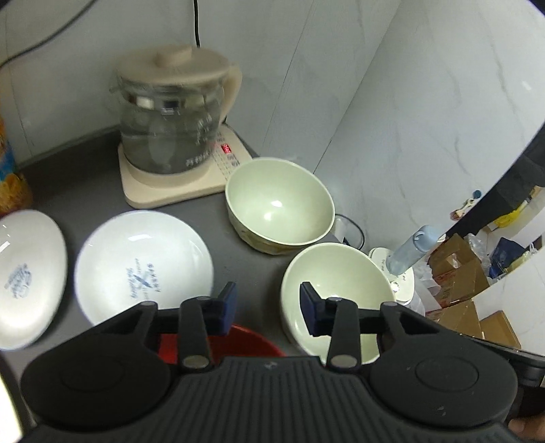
- What's the depth of the cream bowl at x=335, y=272 in this frame? Reply in plain English. (Use 'not visible' if it's out of view.)
- The camera's distance to the cream bowl at x=335, y=272 comes out to 31.2 cm.
- At what distance from the camera does the spot at x=59, y=138 appear? Reply in plain English.
- In camera coordinates, the spot at x=59, y=138 has a depth of 29.8 cm.
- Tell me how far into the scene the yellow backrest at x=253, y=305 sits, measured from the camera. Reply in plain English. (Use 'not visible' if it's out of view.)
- not visible
- Of the two, the spot at x=181, y=113 and the spot at x=276, y=285, which one is farther back? Reply in plain English.
- Of the two, the spot at x=181, y=113 and the spot at x=276, y=285, the farther is the spot at x=276, y=285.
- Give the pixel coordinates of a red dish. (Use 'not visible' if it's out of view.)
- x=245, y=341
